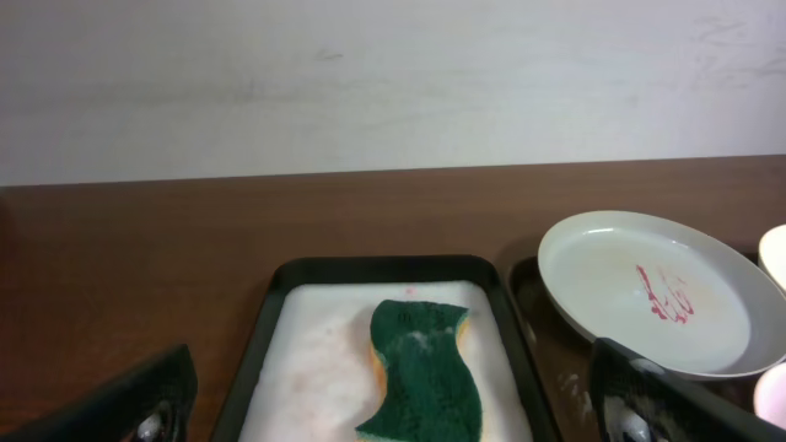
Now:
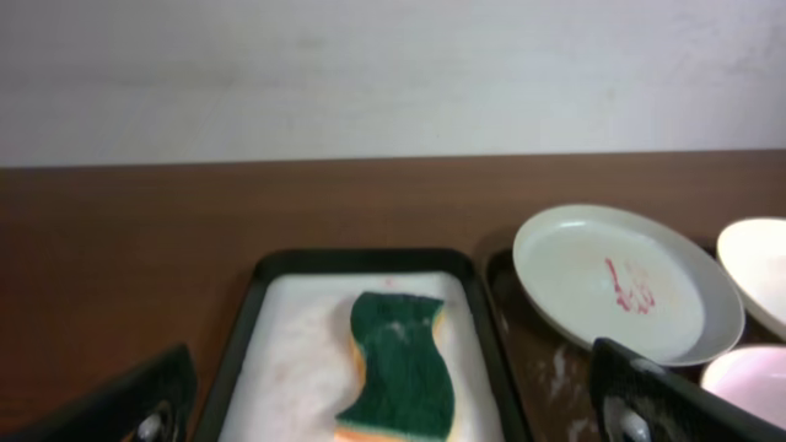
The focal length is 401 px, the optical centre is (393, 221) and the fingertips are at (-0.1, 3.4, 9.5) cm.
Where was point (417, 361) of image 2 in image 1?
[441, 372]
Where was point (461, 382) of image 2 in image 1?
[488, 393]
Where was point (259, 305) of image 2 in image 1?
[277, 315]
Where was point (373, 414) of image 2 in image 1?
[396, 427]
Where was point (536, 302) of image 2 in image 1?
[564, 311]
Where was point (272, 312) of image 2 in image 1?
[289, 322]
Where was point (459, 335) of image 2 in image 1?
[485, 345]
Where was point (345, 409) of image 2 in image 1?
[366, 421]
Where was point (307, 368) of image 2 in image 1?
[326, 379]
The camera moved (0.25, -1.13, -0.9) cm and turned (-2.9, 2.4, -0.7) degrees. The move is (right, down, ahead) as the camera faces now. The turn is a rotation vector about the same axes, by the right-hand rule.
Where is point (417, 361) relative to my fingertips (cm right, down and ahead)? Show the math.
Match in image 1: (441, 372)
Lens distortion: small
With the camera's turn undone = (441, 372) rotated by (2.9, -2.4, 0.7) degrees = (422, 349)
Disparity in y = 349 − 361 = -12 px
Pixels from centre = 349 − 221 = 128 px
Depth = (focal length × move down − pixels from centre × move ahead) / disparity = (401 × (-1.13) − 128 × (-0.9)) / (-12) = (-453.13 − (-115.2)) / (-12) = -337.93 / (-12) = 28.2 cm
Right of the camera = (x − centre x) × depth / focal length = (417 − 393) × 28.2 / 401 = 1.7 cm
Down from the camera = (y − centre y) × depth / focal length = (361 − 221) × 28.2 / 401 = 9.8 cm
Offset = (right, down, depth) − fingertips = (1.7, 9.8, 28.2) − (-0.1, 3.4, 9.5) = (1.8, 6.4, 18.7) cm
Between the fingers? no
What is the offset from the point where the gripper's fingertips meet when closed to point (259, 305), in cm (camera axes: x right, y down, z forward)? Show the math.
Match in image 1: (277, 315)
Lens distortion: small, but the parallax is too slight for a reliable depth
Depth by eye ≈ 33.7 cm
Right of the camera = (x − centre x) × depth / focal length = (259 − 393) × 33.7 / 401 = -11.3 cm
Down from the camera = (y − centre y) × depth / focal length = (305 − 221) × 33.7 / 401 = 7.1 cm
Offset = (right, down, depth) − fingertips = (-11.3, 7.1, 33.7) − (-0.1, 3.4, 9.5) = (-11.2, 3.7, 24.2) cm
Between the fingers? no
